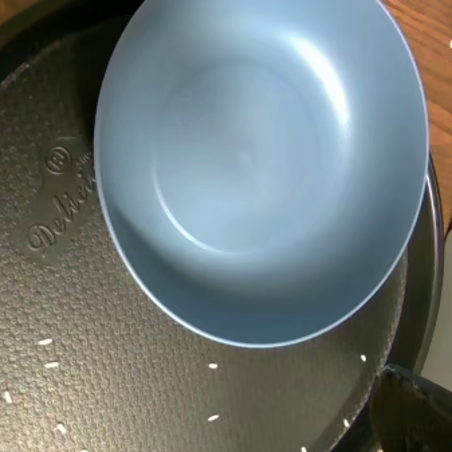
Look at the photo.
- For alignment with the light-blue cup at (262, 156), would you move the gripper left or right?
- Right
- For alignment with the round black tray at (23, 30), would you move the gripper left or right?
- Left
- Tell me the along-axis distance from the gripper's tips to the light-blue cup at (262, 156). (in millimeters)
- Approximately 192 millimeters
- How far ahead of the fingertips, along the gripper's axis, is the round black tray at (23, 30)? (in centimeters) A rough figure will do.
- Approximately 15 centimeters
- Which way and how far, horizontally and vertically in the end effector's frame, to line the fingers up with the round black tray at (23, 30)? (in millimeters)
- 65 millimeters left, 70 millimeters up
